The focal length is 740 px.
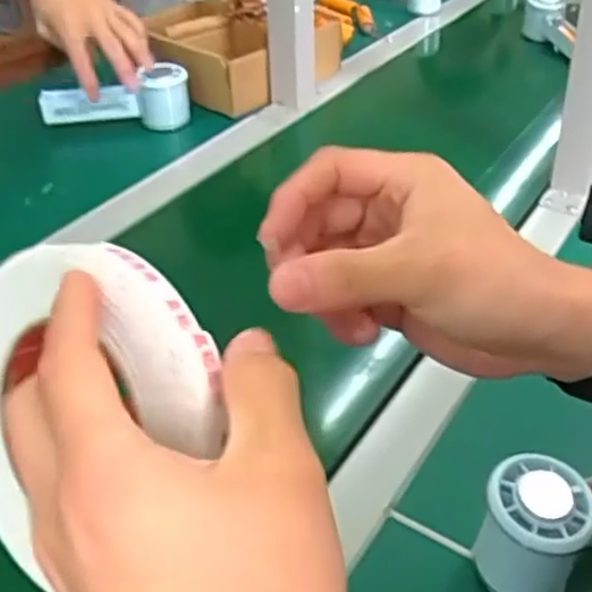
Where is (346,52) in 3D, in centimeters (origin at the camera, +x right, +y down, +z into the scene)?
(6.8, -33.5, 99.4)

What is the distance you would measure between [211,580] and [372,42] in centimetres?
93.3

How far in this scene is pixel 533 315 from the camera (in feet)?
0.933

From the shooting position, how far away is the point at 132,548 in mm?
210

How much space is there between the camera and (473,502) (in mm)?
458

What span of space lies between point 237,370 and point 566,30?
0.957m

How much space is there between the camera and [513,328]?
0.930ft

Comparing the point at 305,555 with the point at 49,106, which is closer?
the point at 305,555

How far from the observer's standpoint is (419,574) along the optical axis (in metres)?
0.438

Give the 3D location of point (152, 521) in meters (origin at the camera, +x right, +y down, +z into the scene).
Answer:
(-0.036, 0.057, 0.211)

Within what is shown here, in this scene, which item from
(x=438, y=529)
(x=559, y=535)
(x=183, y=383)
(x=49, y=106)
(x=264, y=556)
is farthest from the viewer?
(x=49, y=106)

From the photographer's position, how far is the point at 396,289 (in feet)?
0.913

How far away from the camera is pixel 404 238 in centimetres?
28.3

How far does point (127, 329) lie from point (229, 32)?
2.330ft

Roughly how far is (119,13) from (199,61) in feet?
0.332

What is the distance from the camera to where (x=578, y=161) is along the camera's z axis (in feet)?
2.306

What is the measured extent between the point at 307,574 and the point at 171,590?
0.113 ft

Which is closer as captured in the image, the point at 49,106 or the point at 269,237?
the point at 269,237

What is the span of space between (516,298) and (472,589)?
21.5cm

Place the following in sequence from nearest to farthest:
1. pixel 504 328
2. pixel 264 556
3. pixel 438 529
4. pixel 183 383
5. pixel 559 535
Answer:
pixel 264 556 → pixel 183 383 → pixel 504 328 → pixel 559 535 → pixel 438 529

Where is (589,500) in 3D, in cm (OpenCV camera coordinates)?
(15.6, 10.8, 39.5)

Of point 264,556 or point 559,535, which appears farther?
point 559,535

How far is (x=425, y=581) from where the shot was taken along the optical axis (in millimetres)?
435
